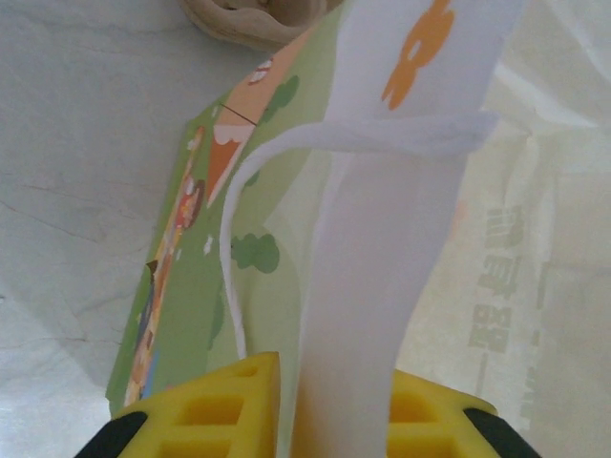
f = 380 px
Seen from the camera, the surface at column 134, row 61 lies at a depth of ten inches.
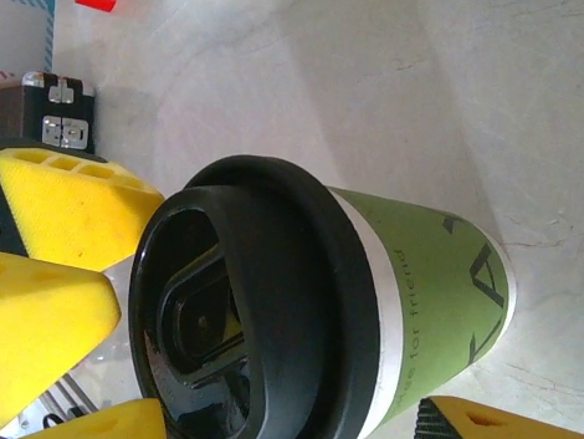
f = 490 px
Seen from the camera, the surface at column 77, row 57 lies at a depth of twenty-one inches.
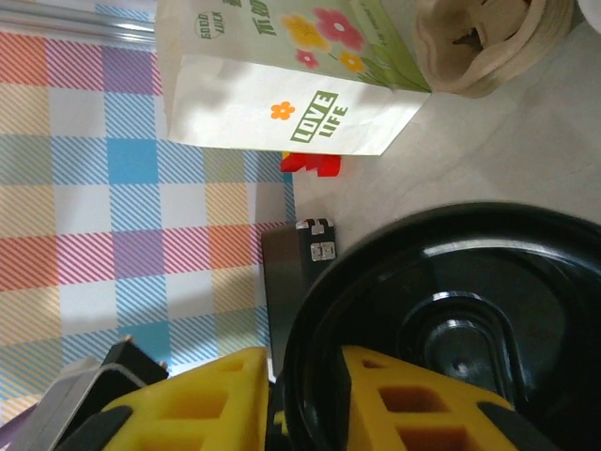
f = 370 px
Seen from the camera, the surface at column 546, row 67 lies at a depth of twelve inches.
